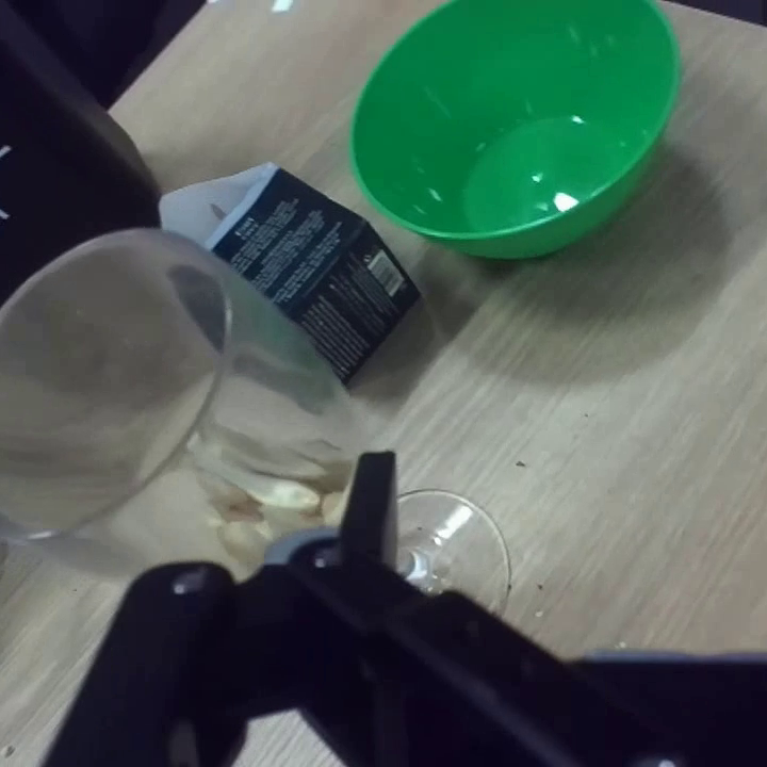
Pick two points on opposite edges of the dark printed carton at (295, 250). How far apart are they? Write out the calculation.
Actual size ≈ 12.3 cm
Endpoints: (215, 180), (390, 332)
Size in pixels = sqrt((390 - 215)^2 + (332 - 180)^2) = 232 px
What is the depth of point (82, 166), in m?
0.436
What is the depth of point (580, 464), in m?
0.339
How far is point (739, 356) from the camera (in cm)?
33.3
